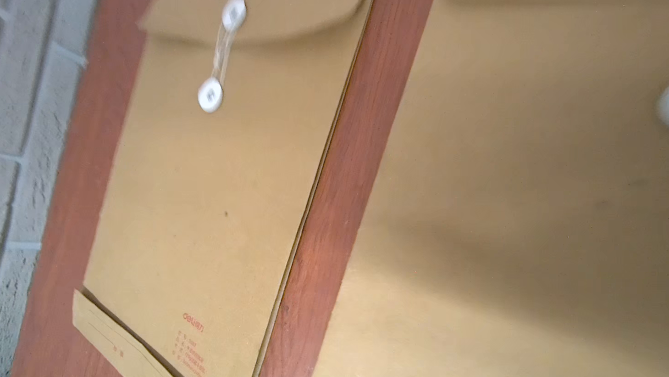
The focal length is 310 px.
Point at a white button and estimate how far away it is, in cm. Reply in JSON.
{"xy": [211, 88], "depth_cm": 25.8}
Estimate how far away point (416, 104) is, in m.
0.174
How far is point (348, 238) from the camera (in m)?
0.187
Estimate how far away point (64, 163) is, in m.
0.378
